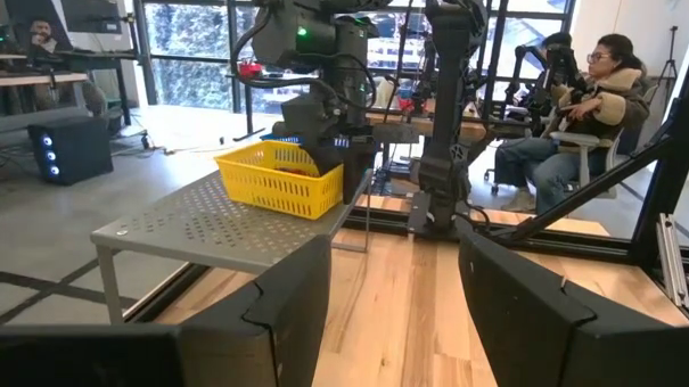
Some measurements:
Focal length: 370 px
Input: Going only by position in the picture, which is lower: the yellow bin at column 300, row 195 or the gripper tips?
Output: the gripper tips
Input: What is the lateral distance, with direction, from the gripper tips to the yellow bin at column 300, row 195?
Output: left: 87 mm
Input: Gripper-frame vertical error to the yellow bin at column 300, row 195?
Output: down: 97 mm
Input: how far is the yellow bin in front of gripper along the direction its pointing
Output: 293 mm
